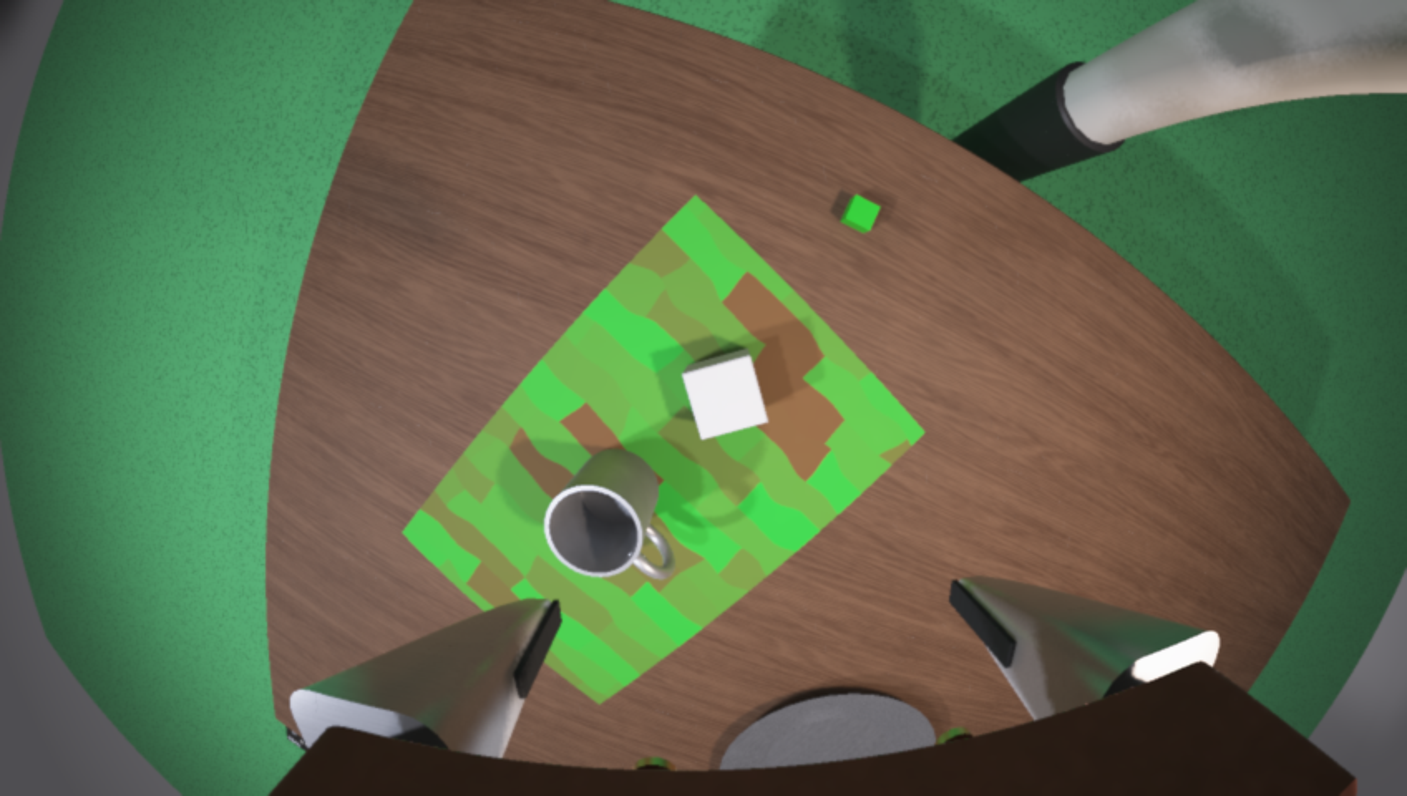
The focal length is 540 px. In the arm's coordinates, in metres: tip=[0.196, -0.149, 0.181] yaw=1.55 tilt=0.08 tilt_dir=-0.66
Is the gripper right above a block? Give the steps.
Block: at (724, 393)
Going straight down, the gripper lands at: (740, 386)
Error right in the image ≈ -0.011 m
Error up in the image ≈ -0.005 m
Image right, in the arm's axes = (cos(yaw), sin(yaw)) = (cos(1.55), sin(1.55)) = (0.021, 1.000)
Image up, in the arm's axes = (-sin(yaw), cos(yaw)) = (-1.000, 0.021)
Move = error right × image right + error up × image up = -0.011 × (0.021, 1.000) + (-0.005) × (-1.000, 0.021) = (0.005, -0.011) m
Target = tip + move = (0.196, -0.149) + (0.005, -0.011) = (0.201, -0.160) m
Distance to move = √(0.005² + (-0.011)²) = 0.012 m
Lined up (within 0.02 m)? 0.012 < 0.02, so yes
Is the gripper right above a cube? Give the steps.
Cube: at (860, 214)
Going straight down, the gripper lands at: (740, 386)
Error right in the image ≈ 0.096 m
Error up in the image ≈ 0.126 m
Image right, in the arm's axes = (cos(yaw), sin(yaw)) = (cos(1.55), sin(1.55)) = (0.021, 1.000)
Image up, in the arm's axes = (-sin(yaw), cos(yaw)) = (-1.000, 0.021)
Move = error right × image right + error up × image up = 0.096 × (0.021, 1.000) + 0.126 × (-1.000, 0.021) = (-0.124, 0.099) m
Target = tip + move = (0.196, -0.149) + (-0.124, 0.099) = (0.072, -0.050) m
Distance to move = √((-0.124)² + 0.099²) = 0.159 m
Lined up (within 0.02 m)? 0.159 ≥ 0.02, so no
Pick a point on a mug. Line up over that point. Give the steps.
Mug: at (603, 521)
Going straight down, the gripper lands at: (740, 386)
Error right in the image ≈ -0.120 m
Error up in the image ≈ -0.124 m
Image right, in the arm's axes = (cos(yaw), sin(yaw)) = (cos(1.55), sin(1.55)) = (0.021, 1.000)
Image up, in the arm's axes = (-sin(yaw), cos(yaw)) = (-1.000, 0.021)
Move = error right × image right + error up × image up = -0.120 × (0.021, 1.000) + (-0.124) × (-1.000, 0.021) = (0.121, -0.123) m
Target = tip + move = (0.196, -0.149) + (0.121, -0.123) = (0.317, -0.272) m
Distance to move = √(0.121² + (-0.123)²) = 0.173 m
Already lined up (within 0.02 m)? 0.173 ≥ 0.02, so no
